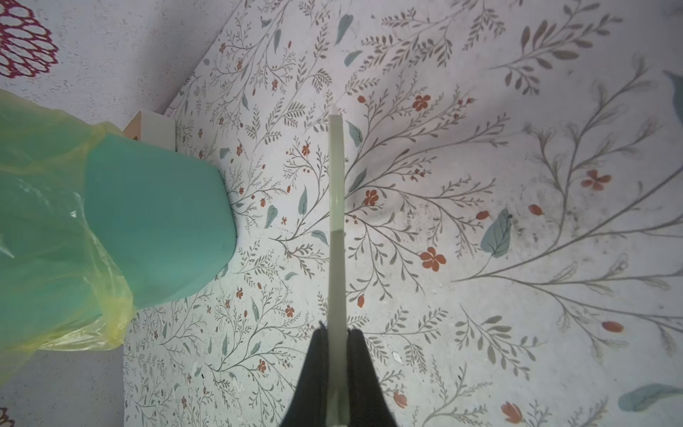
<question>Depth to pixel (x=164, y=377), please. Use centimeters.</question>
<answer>approx. 47.5 centimeters</answer>
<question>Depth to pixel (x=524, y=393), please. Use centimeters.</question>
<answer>approx. 15.8 centimeters</answer>
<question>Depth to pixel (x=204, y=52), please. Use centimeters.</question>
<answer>approx. 48.9 centimeters</answer>
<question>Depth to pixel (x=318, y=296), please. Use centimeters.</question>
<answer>approx. 26.3 centimeters</answer>
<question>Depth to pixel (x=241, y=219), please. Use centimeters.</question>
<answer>approx. 35.8 centimeters</answer>
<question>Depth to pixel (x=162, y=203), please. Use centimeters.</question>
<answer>approx. 29.0 centimeters</answer>
